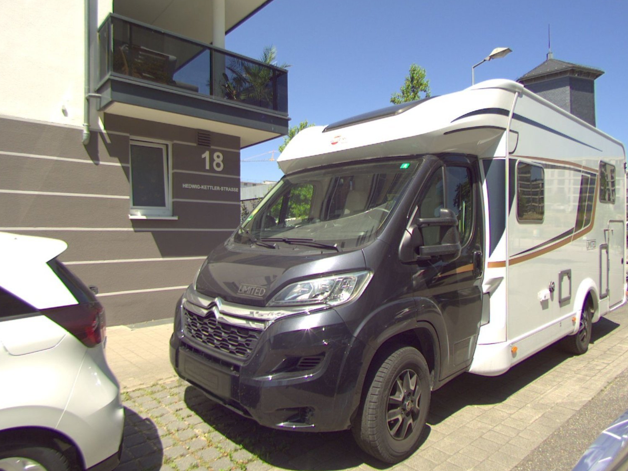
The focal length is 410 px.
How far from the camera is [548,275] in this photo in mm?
4358

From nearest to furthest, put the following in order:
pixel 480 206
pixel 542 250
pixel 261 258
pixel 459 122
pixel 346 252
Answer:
pixel 346 252 < pixel 261 258 < pixel 459 122 < pixel 480 206 < pixel 542 250

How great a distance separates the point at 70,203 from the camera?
6.03 m

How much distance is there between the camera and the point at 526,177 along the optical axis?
4.27 metres

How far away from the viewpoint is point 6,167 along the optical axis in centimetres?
545

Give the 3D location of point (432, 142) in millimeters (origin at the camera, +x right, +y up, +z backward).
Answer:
(910, 693, -3275)

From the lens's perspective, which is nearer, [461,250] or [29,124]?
[461,250]

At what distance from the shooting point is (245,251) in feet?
10.6

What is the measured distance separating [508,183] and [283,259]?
6.81 ft

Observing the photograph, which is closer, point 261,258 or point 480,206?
point 261,258

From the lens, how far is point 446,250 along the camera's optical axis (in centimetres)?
296

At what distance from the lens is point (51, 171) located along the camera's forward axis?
5.84 metres

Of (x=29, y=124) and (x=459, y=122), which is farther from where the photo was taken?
(x=29, y=124)

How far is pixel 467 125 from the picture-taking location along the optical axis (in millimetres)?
3293

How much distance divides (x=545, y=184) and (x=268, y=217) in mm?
2751

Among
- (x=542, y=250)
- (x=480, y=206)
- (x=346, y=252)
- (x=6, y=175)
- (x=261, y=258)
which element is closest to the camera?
(x=346, y=252)

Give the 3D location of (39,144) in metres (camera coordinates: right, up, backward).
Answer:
(-3.99, 1.27, -5.72)

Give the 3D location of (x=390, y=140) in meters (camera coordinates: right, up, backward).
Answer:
(0.61, 0.74, -3.36)

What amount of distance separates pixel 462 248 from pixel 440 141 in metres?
0.81

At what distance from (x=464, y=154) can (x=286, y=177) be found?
175cm

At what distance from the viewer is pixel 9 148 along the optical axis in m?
5.49

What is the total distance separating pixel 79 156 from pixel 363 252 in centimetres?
533

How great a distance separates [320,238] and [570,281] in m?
3.25
